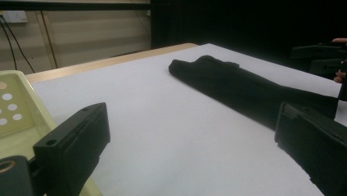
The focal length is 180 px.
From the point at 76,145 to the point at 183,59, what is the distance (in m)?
0.51

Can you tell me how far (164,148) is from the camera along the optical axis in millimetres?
244

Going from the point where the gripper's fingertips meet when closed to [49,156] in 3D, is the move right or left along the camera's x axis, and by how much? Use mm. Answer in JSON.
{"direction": "left", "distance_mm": 50}

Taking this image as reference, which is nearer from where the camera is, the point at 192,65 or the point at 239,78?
the point at 239,78

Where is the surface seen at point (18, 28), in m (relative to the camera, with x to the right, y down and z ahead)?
(-0.992, -0.448, 1.127)

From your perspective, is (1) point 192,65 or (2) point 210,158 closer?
(2) point 210,158

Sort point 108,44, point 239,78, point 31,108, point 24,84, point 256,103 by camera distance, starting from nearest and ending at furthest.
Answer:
point 24,84 → point 31,108 → point 256,103 → point 239,78 → point 108,44

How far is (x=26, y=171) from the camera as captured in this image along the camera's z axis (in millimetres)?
51

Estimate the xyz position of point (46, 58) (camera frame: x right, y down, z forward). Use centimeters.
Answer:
(-94.0, -29.6, 130.9)

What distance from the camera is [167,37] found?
147.8 centimetres

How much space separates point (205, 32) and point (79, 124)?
1.14 metres

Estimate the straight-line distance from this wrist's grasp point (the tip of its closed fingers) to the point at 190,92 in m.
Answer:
0.27

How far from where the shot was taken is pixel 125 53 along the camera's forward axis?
1754mm

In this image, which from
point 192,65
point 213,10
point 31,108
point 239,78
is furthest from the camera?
point 213,10

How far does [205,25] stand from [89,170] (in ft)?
3.76

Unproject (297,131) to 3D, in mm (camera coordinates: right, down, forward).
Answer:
(54, 15, 77)

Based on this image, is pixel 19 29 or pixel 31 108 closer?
pixel 31 108

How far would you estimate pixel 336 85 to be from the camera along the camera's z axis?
19.16 inches

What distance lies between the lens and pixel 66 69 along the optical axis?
464mm

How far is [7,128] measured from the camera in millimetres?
233

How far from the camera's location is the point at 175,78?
0.43 meters

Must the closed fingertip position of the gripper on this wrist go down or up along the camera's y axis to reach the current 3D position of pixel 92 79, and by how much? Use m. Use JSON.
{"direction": "up", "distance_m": 0.048}

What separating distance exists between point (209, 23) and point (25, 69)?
4.278 ft

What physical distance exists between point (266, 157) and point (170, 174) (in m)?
0.14

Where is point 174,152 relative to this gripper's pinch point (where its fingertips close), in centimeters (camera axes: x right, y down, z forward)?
(-0.9, 6.6, 12.6)

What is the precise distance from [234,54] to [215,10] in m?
0.48

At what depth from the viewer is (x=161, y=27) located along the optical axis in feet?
5.06
